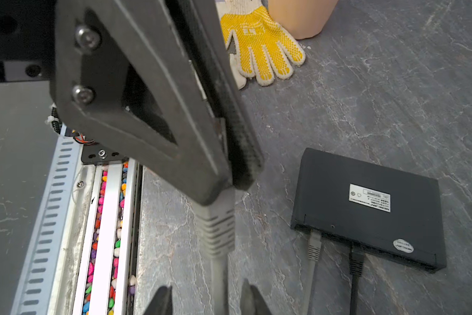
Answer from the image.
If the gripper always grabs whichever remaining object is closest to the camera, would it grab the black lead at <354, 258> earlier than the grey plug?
no
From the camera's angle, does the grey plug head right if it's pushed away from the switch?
no
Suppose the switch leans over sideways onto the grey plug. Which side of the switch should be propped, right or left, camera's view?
left
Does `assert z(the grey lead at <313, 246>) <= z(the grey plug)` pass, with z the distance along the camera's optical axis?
no
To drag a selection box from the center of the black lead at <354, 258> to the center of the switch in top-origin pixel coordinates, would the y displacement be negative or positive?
negative
